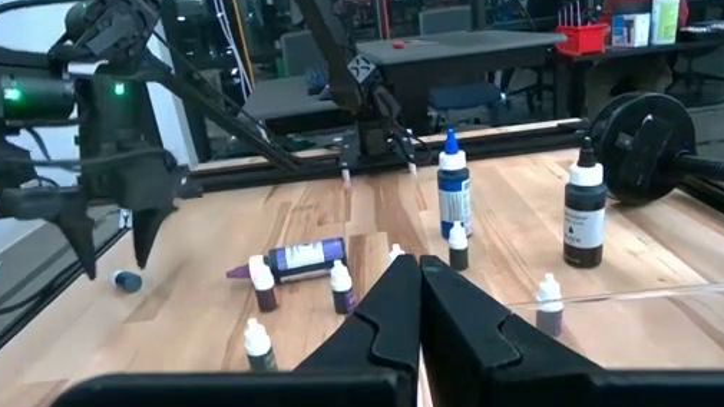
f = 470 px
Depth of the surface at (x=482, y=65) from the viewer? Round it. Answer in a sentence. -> The surface at (x=482, y=65) lies at roughly 41 in from the camera.
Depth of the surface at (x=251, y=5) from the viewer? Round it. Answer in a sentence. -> The surface at (x=251, y=5) lies at roughly 132 in from the camera.
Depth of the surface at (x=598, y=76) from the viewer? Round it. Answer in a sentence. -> The surface at (x=598, y=76) lies at roughly 109 in from the camera.
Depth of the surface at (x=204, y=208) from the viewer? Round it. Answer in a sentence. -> The surface at (x=204, y=208) lies at roughly 28 in from the camera.
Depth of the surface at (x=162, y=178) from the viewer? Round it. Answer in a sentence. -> The surface at (x=162, y=178) lies at roughly 18 in from the camera.
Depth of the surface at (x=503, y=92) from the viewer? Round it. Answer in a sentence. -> The surface at (x=503, y=92) lies at roughly 132 in from the camera.
